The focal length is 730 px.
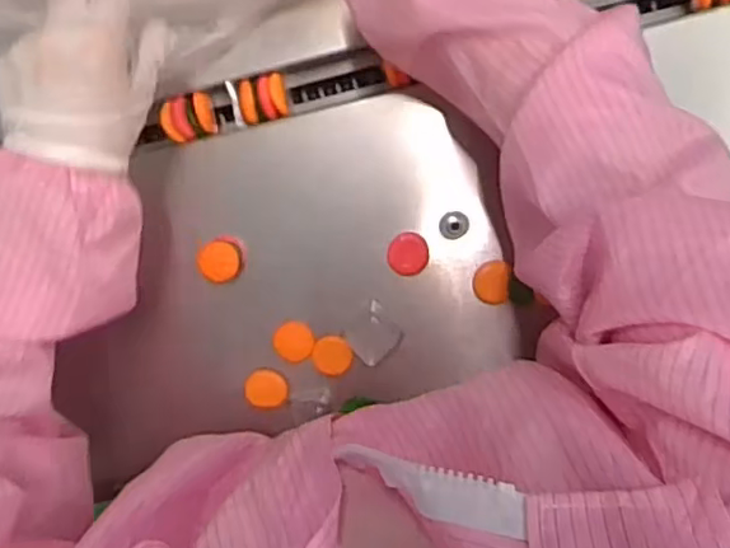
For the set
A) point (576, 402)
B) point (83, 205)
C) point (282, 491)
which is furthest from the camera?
point (83, 205)

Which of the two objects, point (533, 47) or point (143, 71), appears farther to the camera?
point (143, 71)

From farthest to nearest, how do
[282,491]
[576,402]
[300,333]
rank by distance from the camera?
[300,333] → [282,491] → [576,402]

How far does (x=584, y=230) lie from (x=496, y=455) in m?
0.12

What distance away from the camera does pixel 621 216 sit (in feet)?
1.07

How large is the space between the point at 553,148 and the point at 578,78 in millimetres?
35

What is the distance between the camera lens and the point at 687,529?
24.1 centimetres

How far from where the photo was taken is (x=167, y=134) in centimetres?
50.1

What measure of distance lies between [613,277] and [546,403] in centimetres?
6.1

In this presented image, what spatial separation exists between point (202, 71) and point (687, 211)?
1.091ft

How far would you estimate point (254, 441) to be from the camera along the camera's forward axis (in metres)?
0.47

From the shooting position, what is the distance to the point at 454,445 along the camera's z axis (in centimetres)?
33.2

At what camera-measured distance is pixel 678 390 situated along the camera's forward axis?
278mm

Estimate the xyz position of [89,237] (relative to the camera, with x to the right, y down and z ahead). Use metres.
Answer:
(-0.144, -0.019, 0.383)

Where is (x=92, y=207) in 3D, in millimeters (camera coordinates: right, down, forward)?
(-143, -35, 384)

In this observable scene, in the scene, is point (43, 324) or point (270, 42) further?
point (270, 42)

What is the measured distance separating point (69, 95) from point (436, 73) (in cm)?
20.1

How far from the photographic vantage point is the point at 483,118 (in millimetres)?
408

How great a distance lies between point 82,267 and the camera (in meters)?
0.38

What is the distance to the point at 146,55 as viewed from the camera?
1.365ft

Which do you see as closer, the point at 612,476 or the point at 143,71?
the point at 612,476

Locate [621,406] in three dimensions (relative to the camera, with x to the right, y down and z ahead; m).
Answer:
(0.114, 0.059, 0.328)

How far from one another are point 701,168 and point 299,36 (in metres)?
0.29
